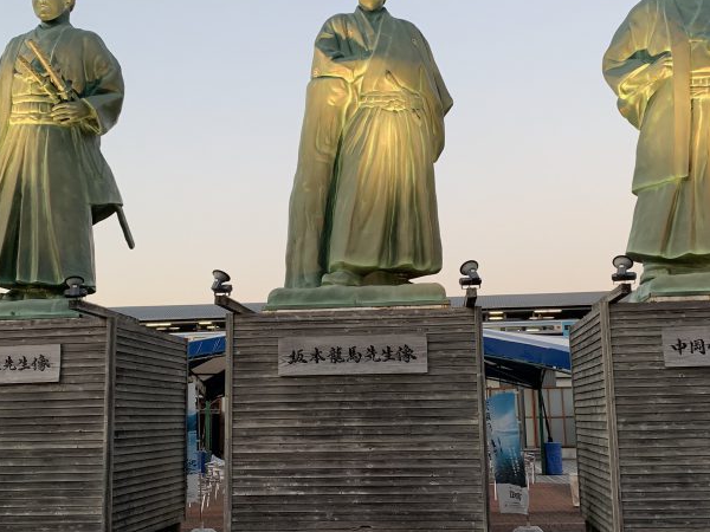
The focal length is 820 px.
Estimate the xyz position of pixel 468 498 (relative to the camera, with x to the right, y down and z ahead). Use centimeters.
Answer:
(110, 228, 792)

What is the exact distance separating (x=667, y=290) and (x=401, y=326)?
2.76m

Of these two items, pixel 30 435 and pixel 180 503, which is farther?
pixel 180 503

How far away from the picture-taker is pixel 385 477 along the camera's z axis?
8.04 metres

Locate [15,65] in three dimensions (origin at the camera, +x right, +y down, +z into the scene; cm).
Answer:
(-393, -232, 950)

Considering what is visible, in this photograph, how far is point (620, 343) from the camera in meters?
8.14

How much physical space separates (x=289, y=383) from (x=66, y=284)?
8.65 feet

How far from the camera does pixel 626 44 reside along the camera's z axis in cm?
925

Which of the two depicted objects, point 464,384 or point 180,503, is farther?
point 180,503

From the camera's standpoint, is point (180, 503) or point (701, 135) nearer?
point (701, 135)

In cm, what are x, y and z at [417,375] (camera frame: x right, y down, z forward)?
(62, 110, 818)

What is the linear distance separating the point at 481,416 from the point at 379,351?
1.20 metres

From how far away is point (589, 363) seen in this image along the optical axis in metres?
9.10

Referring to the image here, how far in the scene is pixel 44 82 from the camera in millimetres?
9374

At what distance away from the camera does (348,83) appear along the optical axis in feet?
30.4

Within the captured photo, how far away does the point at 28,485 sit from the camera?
8.41m

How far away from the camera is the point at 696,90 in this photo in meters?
8.79

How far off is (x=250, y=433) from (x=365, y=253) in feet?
7.34

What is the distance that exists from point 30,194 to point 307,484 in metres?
4.58

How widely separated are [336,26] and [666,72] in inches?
145

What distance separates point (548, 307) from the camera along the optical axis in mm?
35976
